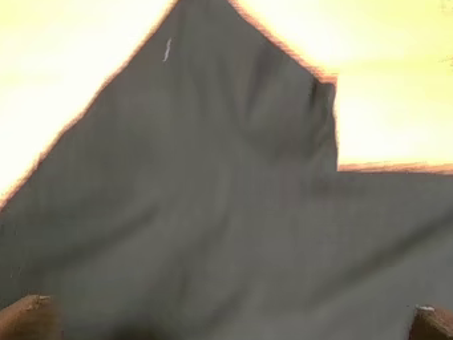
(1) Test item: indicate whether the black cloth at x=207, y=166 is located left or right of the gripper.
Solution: left
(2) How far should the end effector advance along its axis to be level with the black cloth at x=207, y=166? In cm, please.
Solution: about 19.7 centimetres
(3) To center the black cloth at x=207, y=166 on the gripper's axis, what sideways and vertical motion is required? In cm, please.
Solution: left by 1.8 centimetres and down by 5.8 centimetres
